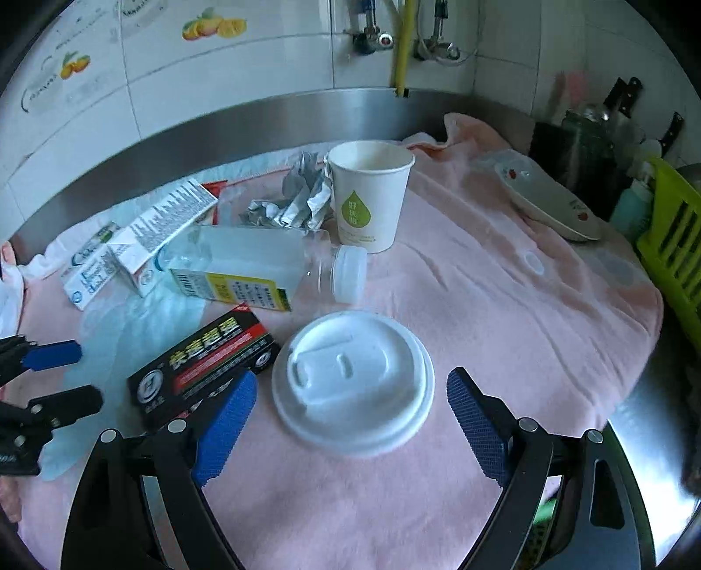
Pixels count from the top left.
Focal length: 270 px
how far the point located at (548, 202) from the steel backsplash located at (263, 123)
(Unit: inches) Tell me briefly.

~17.6 inches

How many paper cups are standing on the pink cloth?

There is one paper cup.

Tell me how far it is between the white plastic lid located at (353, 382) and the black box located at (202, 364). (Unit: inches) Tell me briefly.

It's about 3.7 inches.

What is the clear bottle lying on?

A pink cloth

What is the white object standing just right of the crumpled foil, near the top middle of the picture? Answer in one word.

Cup

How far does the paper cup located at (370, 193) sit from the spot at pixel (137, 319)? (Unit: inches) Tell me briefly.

Just about 9.0 inches.

